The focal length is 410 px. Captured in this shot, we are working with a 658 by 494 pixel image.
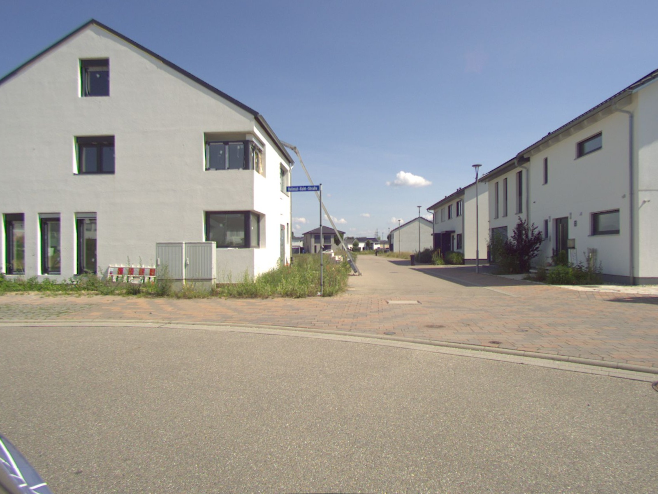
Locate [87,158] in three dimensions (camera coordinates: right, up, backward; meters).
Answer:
(-10.95, 3.91, -18.64)

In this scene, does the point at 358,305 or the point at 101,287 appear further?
the point at 101,287

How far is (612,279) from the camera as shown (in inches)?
570

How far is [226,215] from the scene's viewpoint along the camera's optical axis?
1515 centimetres

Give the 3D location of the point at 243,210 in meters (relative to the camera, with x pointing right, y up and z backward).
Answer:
(-3.09, 1.29, -14.83)

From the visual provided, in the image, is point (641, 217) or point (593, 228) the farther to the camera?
point (593, 228)

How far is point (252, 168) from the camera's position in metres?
15.8

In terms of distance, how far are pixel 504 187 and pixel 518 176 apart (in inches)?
80.9

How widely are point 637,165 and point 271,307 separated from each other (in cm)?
1249

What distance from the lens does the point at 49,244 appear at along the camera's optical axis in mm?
15855

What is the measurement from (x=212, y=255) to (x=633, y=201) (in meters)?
13.2

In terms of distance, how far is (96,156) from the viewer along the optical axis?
18788mm

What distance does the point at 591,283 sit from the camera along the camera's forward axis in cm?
1372

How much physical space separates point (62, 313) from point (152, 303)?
1880 mm

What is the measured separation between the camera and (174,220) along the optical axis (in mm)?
14988

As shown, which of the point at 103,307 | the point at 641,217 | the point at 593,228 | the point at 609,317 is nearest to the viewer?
the point at 609,317

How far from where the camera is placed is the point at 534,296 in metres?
10.9

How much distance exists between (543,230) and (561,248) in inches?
70.6

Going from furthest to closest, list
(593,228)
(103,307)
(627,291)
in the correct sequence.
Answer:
(593,228), (627,291), (103,307)

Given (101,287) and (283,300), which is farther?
(101,287)

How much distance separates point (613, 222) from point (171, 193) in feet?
56.7

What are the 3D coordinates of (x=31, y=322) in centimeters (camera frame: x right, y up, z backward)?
(-556, -138, -768)

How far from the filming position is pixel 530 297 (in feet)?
34.6
